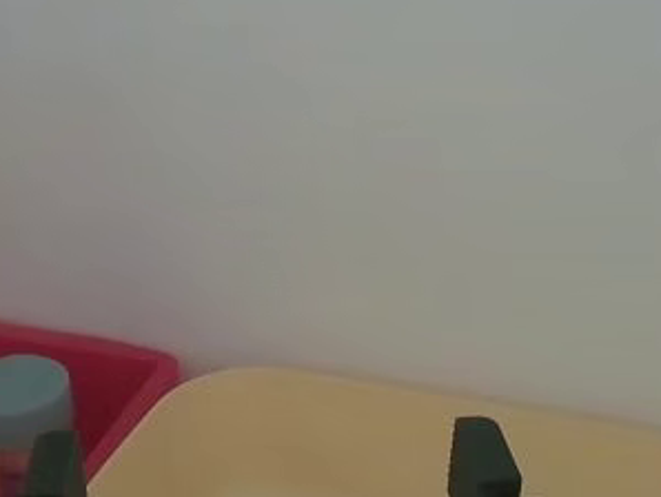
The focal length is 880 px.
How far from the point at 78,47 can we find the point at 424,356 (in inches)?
8.67

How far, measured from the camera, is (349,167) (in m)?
0.397

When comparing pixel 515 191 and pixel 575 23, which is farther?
pixel 515 191

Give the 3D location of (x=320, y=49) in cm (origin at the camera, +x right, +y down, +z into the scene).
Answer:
(-0.5, -8.5, 37.9)

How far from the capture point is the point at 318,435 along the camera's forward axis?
422 millimetres

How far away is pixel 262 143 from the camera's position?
402 millimetres

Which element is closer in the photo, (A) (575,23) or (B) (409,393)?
(A) (575,23)

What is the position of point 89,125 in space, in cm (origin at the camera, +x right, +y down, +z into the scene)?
(-11.8, -6.0, 42.1)

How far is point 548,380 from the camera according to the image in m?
0.411

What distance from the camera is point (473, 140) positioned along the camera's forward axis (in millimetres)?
378

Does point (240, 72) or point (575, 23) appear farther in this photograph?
point (240, 72)

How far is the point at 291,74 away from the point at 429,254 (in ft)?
0.333

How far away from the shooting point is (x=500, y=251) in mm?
394

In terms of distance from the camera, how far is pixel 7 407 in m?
0.369

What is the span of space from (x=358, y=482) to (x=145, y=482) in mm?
108

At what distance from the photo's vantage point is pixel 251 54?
38.8cm

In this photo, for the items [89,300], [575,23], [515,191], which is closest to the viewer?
[575,23]

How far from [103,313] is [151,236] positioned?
57 millimetres

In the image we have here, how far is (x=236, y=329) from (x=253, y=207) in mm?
68

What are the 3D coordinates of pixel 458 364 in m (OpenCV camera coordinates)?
(0.059, 0.055, 0.420)

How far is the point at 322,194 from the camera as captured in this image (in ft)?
1.329

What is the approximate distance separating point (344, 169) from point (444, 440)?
0.438 ft

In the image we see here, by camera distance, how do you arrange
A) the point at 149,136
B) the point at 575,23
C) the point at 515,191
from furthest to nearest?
the point at 149,136 → the point at 515,191 → the point at 575,23
